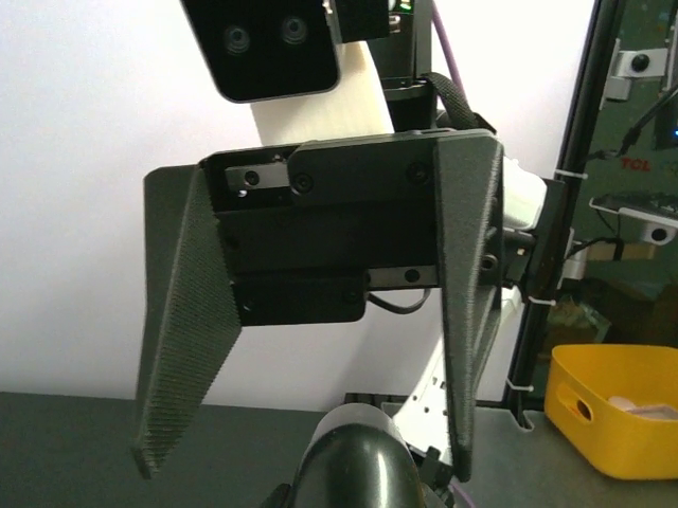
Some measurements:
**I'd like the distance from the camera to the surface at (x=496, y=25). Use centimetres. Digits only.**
62.9

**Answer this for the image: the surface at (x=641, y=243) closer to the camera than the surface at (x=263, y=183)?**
Nope.

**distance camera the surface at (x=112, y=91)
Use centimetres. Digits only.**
63.2

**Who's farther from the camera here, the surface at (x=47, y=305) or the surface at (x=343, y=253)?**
surface at (x=47, y=305)

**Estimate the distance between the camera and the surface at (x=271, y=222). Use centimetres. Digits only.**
17.0

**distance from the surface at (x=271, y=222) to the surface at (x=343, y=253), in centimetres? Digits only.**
2.9

